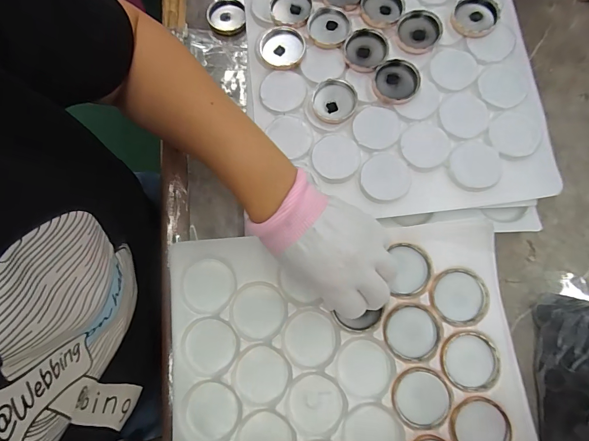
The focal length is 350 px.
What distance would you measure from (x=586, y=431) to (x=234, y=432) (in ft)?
0.963

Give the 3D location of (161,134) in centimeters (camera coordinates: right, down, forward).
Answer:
(-11.8, -7.6, 31.2)

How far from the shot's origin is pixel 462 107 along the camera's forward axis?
38.3 cm

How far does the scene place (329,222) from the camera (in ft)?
0.898

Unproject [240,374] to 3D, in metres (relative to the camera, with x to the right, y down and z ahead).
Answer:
(-0.050, 0.141, 0.324)

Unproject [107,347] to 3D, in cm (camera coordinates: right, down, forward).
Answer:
(-14.5, 9.9, 27.4)

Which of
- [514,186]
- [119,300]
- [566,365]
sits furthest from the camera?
[514,186]

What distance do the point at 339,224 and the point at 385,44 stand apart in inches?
9.46

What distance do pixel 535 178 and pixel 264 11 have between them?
1.138 ft

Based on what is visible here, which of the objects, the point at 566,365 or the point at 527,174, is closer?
the point at 566,365

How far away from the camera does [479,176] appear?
361 millimetres

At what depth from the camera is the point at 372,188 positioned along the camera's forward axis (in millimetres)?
367

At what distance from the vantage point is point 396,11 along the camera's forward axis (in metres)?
0.403

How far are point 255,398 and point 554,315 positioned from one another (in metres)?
0.284

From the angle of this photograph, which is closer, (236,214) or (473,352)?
(473,352)

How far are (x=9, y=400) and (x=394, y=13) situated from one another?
0.477 m

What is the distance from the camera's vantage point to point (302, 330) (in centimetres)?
33.3

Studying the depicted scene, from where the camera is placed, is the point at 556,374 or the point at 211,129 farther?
the point at 556,374

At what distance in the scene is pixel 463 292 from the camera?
1.082 ft

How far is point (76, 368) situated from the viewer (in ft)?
0.805

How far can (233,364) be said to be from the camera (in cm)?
32.6

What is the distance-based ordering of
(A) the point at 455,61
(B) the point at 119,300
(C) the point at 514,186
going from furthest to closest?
(A) the point at 455,61 → (C) the point at 514,186 → (B) the point at 119,300

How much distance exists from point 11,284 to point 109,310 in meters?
0.080
